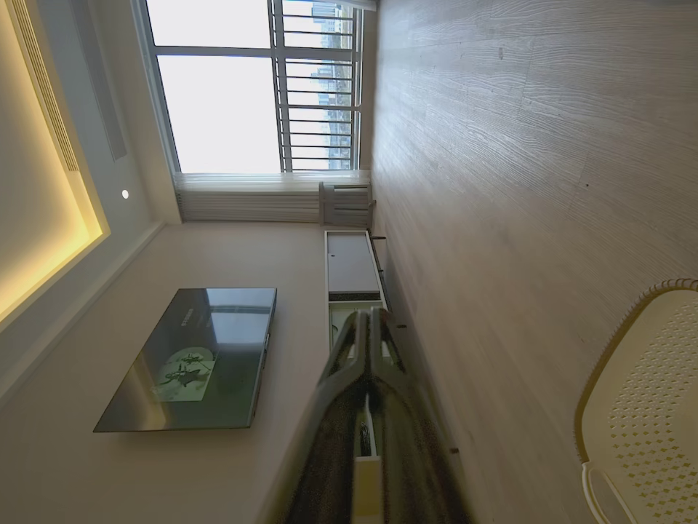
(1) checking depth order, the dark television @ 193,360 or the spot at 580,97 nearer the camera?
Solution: the spot at 580,97
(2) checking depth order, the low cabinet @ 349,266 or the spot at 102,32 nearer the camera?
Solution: the low cabinet @ 349,266
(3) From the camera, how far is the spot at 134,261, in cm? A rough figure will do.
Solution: ~345 centimeters
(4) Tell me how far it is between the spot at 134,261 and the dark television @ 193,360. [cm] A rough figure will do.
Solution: ~178 centimeters
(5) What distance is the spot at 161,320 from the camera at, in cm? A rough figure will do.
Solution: ~252 centimeters
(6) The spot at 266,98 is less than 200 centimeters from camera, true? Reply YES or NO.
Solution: NO
